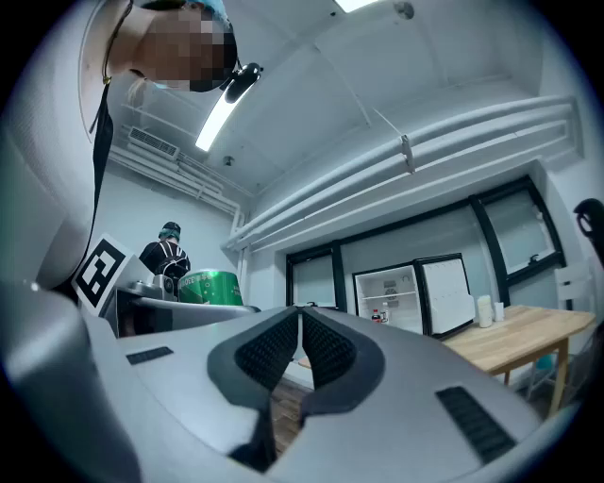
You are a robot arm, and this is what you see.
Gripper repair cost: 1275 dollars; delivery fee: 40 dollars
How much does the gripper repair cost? 1275 dollars
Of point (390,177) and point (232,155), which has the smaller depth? Looks like point (390,177).
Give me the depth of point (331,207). Roughly 1.55 m from the viewpoint.
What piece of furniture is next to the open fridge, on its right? A wooden table
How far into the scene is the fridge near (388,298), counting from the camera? Depth: 0.89 m.
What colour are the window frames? Black
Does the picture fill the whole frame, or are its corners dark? The corners are dark, as the wide fisheye view is cut off in a rounded shape.
